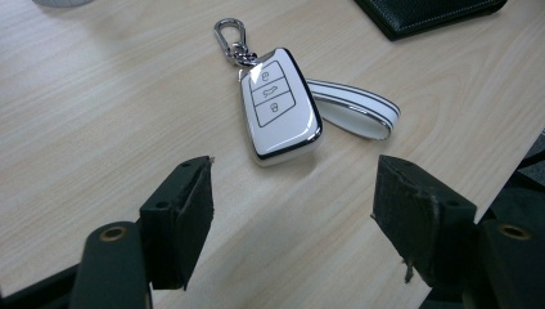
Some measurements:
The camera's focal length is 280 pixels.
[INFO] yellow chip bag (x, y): Yellow chip bag not visible
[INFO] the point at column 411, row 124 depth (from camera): 17.9 cm
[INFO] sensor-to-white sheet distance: White sheet not found
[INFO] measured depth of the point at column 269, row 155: 14.4 cm
